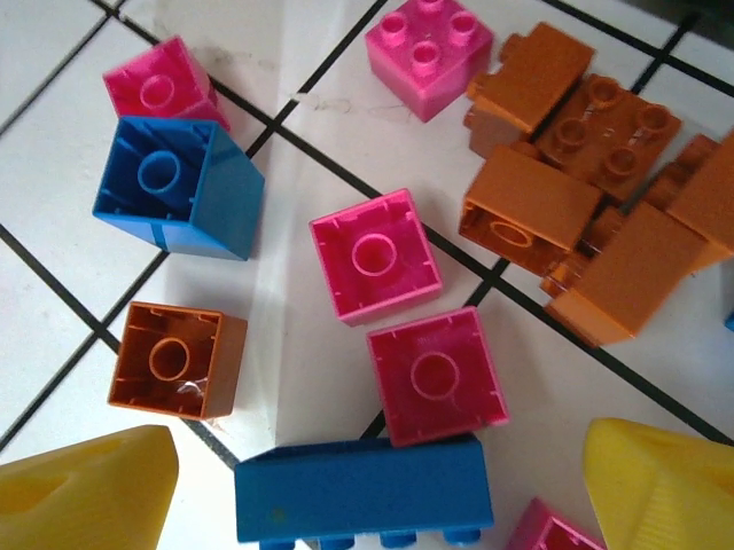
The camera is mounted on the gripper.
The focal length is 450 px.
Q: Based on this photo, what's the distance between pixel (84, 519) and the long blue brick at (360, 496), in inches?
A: roughly 2.5 inches
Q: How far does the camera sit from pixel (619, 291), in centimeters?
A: roughly 11.2 centimeters
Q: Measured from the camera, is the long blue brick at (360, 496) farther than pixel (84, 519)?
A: yes
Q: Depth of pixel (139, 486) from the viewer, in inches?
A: roughly 3.2 inches
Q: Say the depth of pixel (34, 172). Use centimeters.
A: roughly 18.5 centimeters
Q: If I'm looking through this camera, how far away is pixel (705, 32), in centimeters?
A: roughly 15.6 centimeters
